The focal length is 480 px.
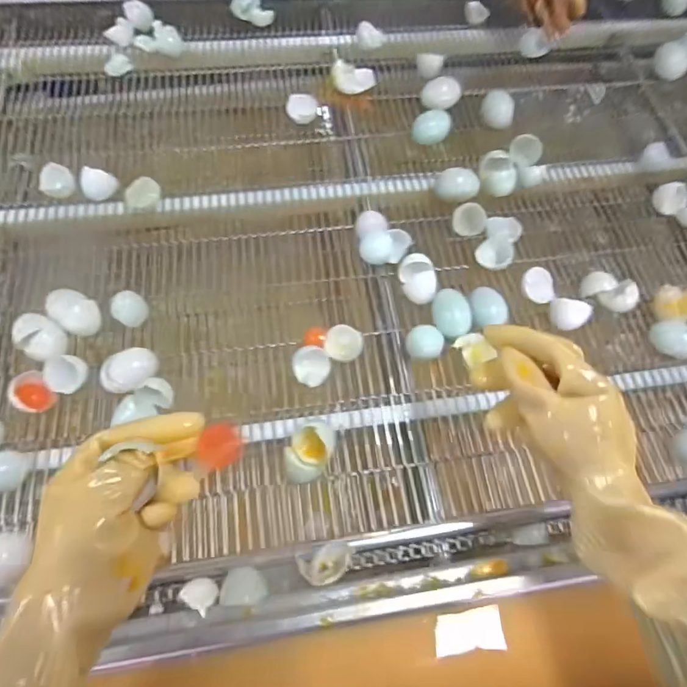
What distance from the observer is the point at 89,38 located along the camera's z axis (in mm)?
811

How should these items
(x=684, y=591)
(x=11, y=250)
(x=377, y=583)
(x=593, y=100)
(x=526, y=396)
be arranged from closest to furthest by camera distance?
(x=684, y=591), (x=526, y=396), (x=377, y=583), (x=11, y=250), (x=593, y=100)

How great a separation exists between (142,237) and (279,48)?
1.416ft

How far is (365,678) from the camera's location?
379mm

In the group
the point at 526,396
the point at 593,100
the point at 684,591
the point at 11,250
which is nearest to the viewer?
the point at 684,591

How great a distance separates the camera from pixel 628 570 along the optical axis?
316mm

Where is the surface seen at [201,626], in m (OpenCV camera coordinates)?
(-0.121, 0.241, 0.405)

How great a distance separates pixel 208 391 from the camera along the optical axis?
70.1cm

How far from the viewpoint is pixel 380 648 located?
0.39 meters

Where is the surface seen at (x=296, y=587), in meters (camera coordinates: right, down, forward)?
(-0.042, 0.221, 0.431)

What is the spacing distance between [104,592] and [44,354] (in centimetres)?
32.6

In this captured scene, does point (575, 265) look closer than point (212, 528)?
No

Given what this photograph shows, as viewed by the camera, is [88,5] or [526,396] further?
[88,5]

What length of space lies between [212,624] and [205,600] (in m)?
0.02

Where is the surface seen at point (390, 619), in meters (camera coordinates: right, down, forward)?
(0.039, 0.230, 0.396)

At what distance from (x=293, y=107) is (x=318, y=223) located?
0.19 metres

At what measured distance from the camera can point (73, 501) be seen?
1.001 ft

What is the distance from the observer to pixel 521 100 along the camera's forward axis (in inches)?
39.36

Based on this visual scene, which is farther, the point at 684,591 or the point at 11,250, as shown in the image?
the point at 11,250

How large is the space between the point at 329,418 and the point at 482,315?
224 mm

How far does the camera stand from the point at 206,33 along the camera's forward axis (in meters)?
0.78

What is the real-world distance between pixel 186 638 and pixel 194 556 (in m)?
0.10

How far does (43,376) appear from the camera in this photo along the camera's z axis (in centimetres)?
52.2
